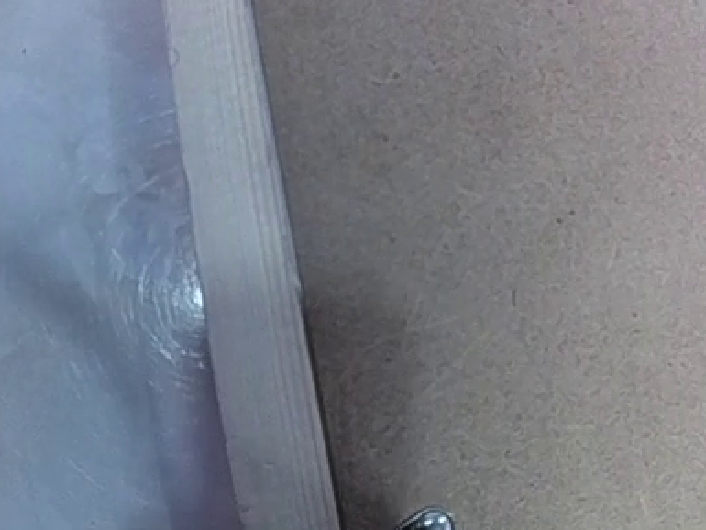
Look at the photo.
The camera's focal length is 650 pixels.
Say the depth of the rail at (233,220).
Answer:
9.2 centimetres.
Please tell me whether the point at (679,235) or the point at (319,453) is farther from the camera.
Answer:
The point at (679,235).
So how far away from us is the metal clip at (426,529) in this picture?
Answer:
9.9 centimetres.
